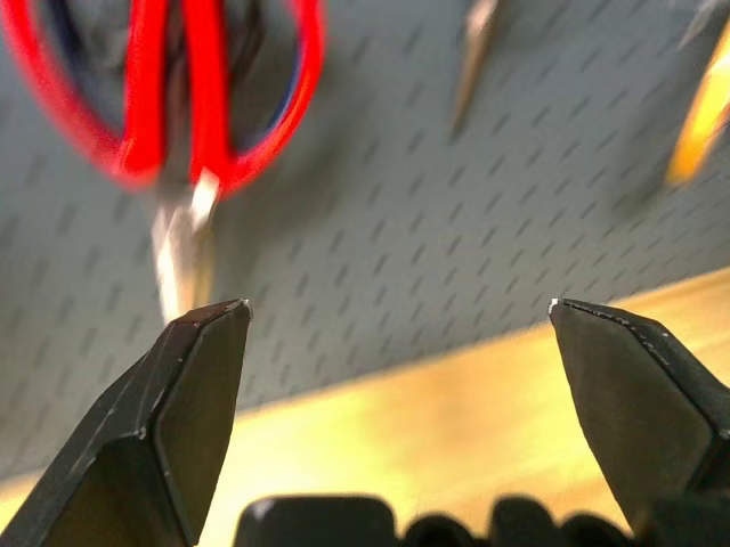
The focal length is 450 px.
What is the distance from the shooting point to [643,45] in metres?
0.220

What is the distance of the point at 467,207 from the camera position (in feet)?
0.838

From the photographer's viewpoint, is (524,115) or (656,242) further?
(656,242)

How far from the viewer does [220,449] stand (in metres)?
0.085

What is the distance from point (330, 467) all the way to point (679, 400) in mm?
245

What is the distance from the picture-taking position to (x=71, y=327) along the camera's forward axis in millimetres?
234

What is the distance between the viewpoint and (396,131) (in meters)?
0.212

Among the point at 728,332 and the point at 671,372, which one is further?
the point at 728,332

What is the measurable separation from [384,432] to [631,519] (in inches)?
8.98

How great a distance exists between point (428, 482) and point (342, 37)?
0.242 meters

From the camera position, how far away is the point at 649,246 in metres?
0.326

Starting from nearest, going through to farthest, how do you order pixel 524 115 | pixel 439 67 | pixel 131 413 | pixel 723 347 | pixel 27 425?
1. pixel 131 413
2. pixel 439 67
3. pixel 524 115
4. pixel 27 425
5. pixel 723 347

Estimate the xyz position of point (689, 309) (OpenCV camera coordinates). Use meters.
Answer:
(0.258, 0.025, 0.351)

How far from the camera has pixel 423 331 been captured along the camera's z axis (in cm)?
31.6

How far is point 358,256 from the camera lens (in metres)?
0.256

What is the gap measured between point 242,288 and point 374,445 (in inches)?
5.18

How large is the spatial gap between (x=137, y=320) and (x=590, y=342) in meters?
0.225

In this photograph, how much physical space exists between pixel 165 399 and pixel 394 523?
1.43 inches

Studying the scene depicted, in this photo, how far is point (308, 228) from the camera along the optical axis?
0.767ft

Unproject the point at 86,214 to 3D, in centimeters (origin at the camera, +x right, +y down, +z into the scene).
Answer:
(-12.1, -2.7, 19.4)

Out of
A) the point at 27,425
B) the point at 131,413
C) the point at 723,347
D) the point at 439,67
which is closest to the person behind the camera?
the point at 131,413

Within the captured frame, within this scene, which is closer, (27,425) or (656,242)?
(27,425)

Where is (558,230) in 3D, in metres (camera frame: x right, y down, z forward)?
(0.125, -0.030, 0.288)
